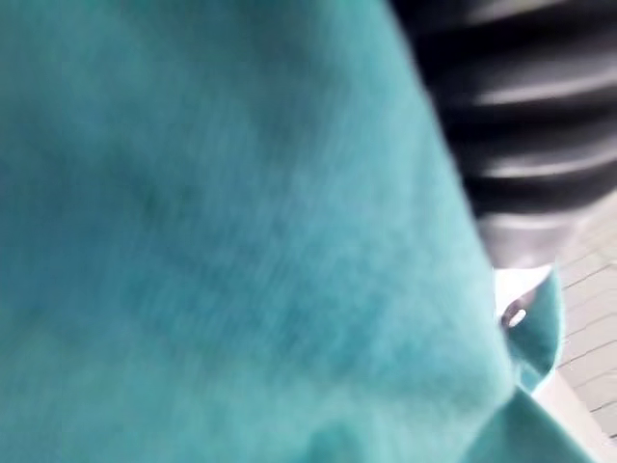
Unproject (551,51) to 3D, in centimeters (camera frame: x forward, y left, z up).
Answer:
(6.1, -5.0, 4.0)

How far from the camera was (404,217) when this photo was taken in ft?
0.16

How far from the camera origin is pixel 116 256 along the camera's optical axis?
0.152 feet

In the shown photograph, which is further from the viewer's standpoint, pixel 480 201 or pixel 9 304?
pixel 480 201

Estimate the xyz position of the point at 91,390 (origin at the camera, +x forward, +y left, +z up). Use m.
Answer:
(0.042, 0.032, -0.021)

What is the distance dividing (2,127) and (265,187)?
0.120 ft

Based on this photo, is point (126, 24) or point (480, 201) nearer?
point (126, 24)

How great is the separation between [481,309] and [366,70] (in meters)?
0.05

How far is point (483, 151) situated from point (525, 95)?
0.03 meters

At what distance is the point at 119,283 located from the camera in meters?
0.05

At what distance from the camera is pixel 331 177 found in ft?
0.15

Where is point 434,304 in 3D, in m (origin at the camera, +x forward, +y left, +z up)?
(0.055, -0.022, -0.012)

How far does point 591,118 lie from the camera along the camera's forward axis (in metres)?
0.07

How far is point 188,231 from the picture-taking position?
0.152 ft

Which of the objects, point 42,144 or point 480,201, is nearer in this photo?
point 42,144

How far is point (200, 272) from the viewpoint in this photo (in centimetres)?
4.8

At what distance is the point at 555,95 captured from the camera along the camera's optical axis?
6.6 centimetres

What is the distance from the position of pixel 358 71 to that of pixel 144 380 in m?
0.06

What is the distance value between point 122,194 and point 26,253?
15 millimetres

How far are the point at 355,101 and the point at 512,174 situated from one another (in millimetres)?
38

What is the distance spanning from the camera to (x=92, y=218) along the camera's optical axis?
0.147 feet
